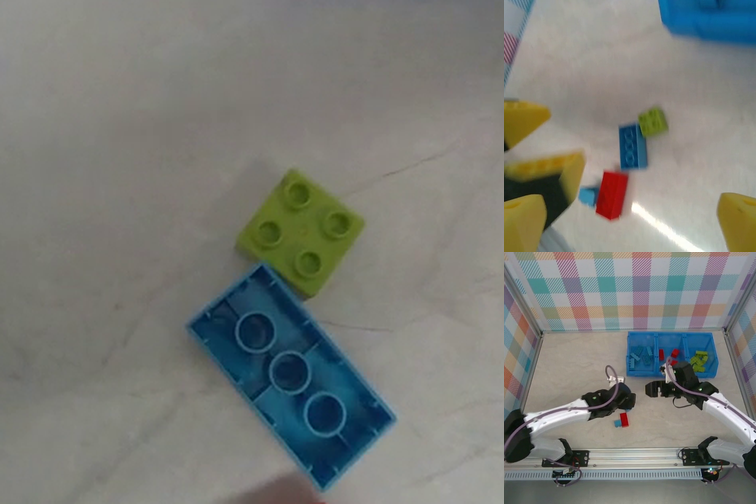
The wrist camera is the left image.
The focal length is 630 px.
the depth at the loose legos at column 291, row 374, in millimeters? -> 192 millimeters.
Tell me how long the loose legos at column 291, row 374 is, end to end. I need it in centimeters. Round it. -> 6 centimeters.
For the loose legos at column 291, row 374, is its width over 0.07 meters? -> No.
